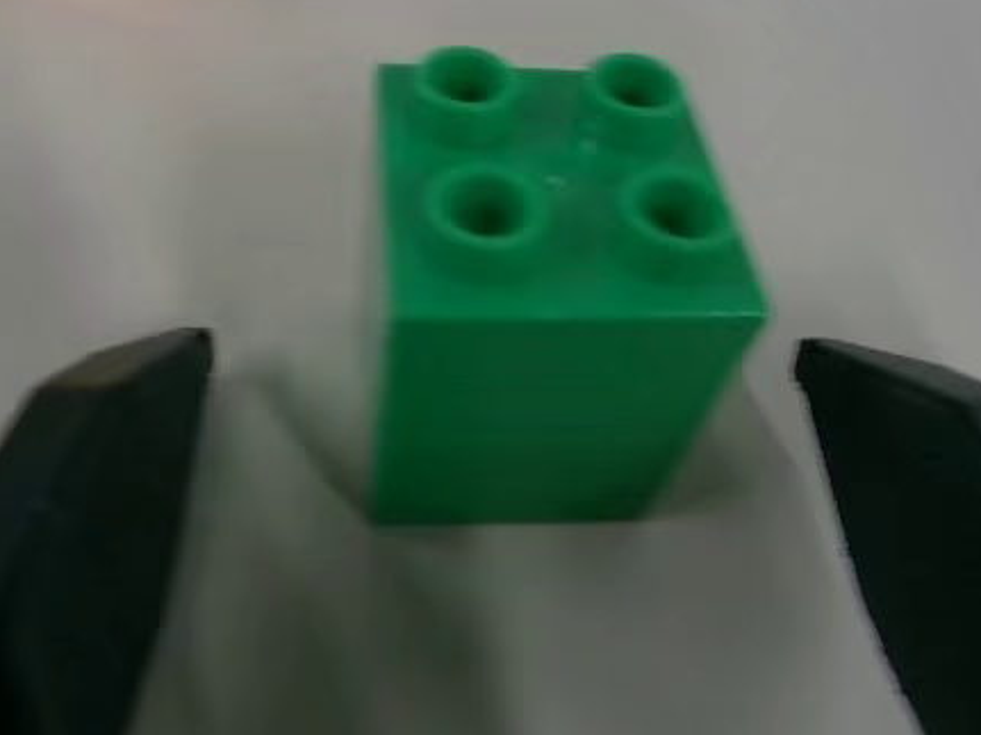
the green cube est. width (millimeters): 32
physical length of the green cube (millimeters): 48
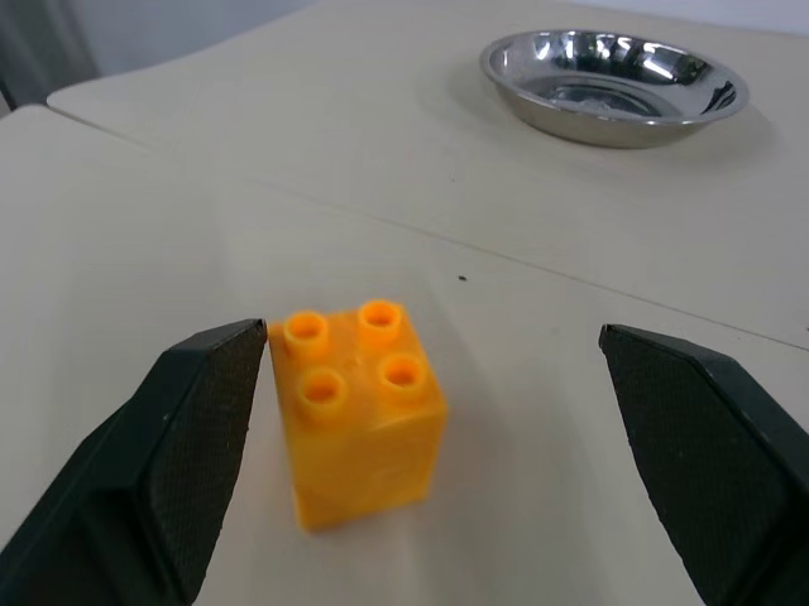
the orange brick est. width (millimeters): 33
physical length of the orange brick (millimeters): 49
